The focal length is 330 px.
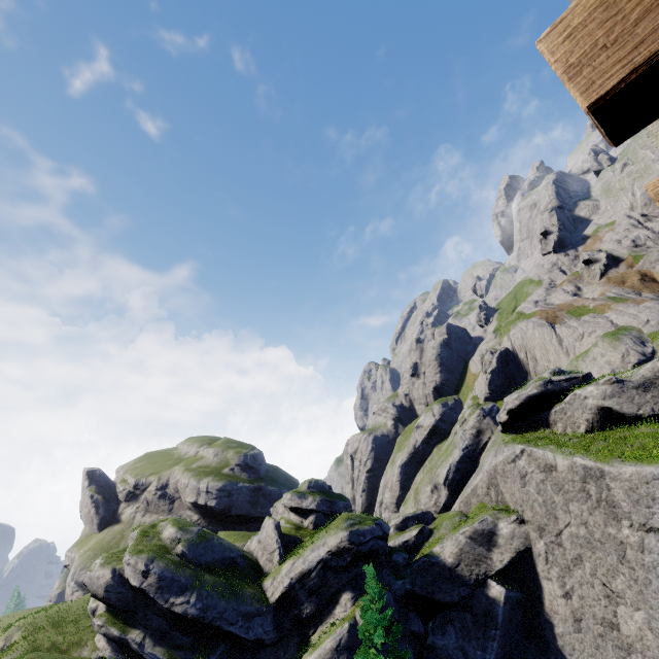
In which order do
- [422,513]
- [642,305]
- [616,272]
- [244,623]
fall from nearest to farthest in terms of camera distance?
[244,623], [422,513], [642,305], [616,272]

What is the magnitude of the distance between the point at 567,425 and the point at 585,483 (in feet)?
23.9

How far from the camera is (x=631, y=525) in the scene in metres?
21.4

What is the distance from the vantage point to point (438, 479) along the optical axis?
143ft

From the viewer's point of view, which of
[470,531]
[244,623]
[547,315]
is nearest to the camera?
[244,623]

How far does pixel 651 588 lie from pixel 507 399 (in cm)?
1654

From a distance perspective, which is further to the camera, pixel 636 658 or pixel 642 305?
pixel 642 305

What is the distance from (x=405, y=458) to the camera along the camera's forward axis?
6275cm

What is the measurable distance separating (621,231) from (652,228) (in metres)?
5.19

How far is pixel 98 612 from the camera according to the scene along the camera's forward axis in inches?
1196

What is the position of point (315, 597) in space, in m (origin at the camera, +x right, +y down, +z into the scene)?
(-1.18, 22.72, 27.91)

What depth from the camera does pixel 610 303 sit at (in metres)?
52.3

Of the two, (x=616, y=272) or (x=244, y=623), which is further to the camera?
(x=616, y=272)

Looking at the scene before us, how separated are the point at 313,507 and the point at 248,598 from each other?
11.4 meters

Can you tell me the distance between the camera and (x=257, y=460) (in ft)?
208

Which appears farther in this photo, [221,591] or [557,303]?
[557,303]

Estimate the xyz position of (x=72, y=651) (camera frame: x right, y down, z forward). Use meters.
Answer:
(-23.87, 29.89, 30.61)

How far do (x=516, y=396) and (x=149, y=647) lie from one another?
130 feet

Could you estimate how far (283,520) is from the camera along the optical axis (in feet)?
131

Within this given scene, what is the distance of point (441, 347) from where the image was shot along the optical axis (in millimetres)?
78125

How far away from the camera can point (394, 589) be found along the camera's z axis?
27.6 m

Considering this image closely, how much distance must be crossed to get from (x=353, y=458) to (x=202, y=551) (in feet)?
147

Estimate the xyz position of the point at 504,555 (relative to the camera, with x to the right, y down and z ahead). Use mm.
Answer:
(15601, 20203, 29453)
